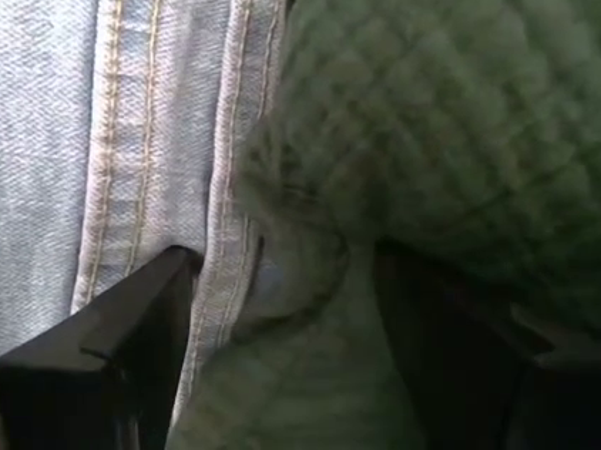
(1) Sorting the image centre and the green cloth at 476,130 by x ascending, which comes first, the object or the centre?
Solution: the centre
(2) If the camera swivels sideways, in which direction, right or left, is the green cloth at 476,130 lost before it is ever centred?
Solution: left
